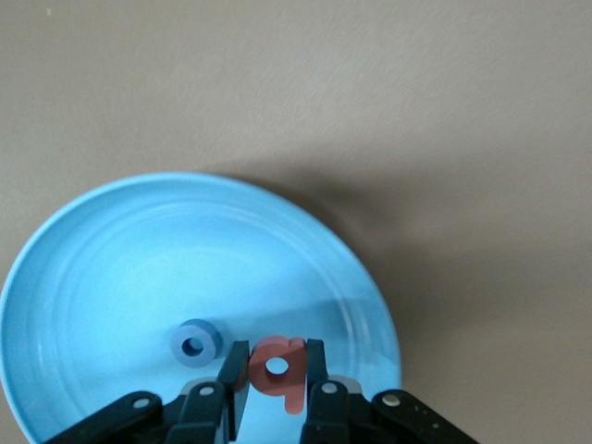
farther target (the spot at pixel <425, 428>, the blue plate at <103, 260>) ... The blue plate at <103, 260>.
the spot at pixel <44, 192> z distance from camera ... 0.184 m.
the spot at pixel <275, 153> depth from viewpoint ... 0.173 m.
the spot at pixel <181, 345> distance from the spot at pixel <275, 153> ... 0.110 m.
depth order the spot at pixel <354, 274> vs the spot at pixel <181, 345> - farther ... The spot at pixel <181, 345>.
